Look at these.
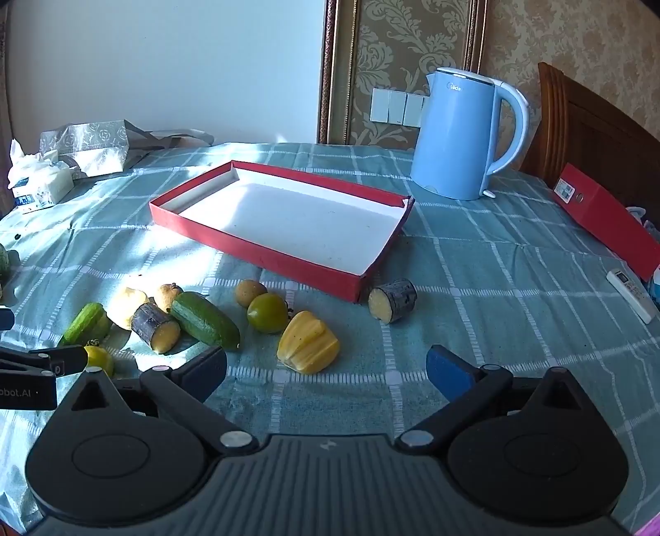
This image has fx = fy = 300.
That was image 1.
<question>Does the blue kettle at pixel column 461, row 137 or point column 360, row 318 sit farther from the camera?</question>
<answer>blue kettle at pixel column 461, row 137</answer>
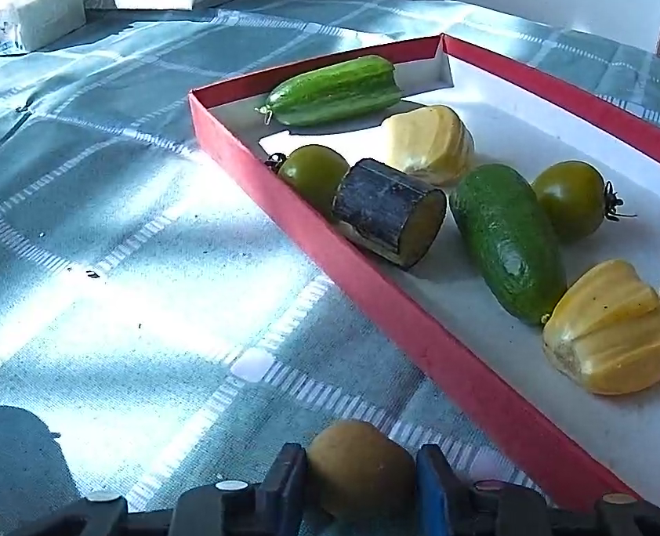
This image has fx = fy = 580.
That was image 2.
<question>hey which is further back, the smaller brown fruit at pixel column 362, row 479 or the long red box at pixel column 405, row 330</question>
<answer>long red box</answer>
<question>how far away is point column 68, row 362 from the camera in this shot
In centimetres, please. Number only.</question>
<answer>20.5</answer>
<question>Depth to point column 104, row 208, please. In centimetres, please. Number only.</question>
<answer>27.9</answer>
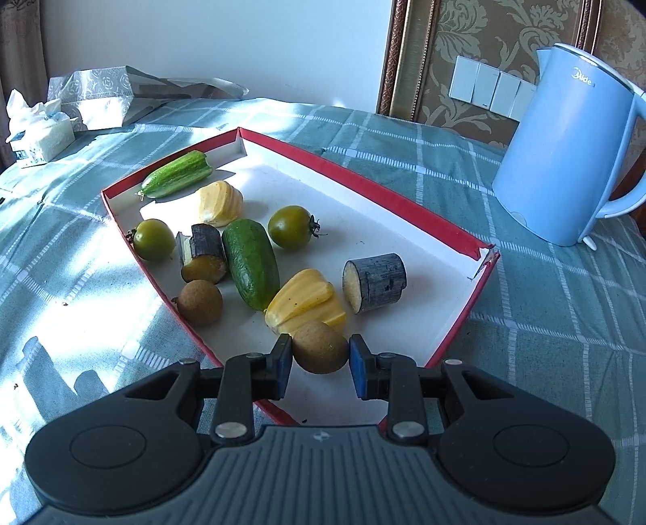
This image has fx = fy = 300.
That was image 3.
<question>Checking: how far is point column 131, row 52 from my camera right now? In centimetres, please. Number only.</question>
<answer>56.3</answer>
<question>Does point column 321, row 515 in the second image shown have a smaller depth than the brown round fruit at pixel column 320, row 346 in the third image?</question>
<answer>no</answer>
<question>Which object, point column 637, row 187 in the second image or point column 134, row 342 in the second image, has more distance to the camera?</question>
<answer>point column 637, row 187 in the second image</answer>
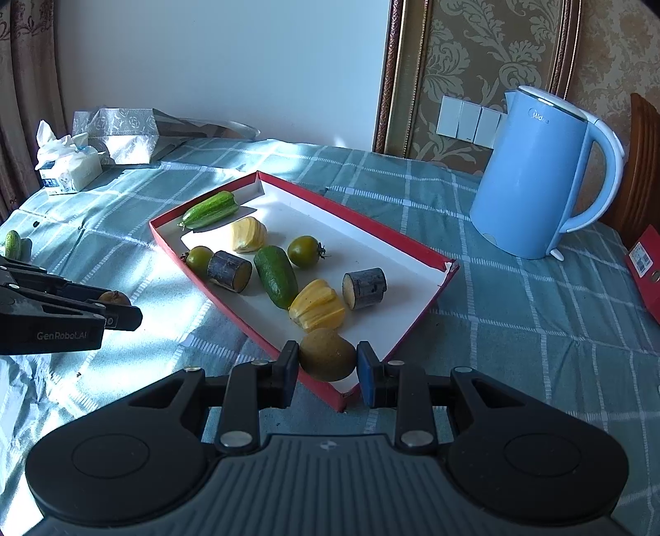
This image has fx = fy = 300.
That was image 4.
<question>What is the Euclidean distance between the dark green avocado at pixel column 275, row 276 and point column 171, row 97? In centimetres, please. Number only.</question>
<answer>77.8</answer>
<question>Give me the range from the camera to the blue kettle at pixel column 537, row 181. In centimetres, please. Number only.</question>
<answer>32.8</answer>
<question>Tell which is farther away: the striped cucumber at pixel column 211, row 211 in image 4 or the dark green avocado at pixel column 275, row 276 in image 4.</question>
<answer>striped cucumber</answer>
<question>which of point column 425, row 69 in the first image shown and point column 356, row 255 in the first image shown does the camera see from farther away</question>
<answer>point column 425, row 69 in the first image shown</answer>
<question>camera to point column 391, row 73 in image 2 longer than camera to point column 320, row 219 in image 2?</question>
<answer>yes</answer>
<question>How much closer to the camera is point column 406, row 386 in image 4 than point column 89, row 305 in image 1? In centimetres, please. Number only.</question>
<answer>14.8</answer>
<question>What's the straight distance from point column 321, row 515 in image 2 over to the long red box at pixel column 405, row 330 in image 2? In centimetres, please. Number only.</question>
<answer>6.6</answer>
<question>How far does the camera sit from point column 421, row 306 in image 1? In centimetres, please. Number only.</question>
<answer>30.4</answer>
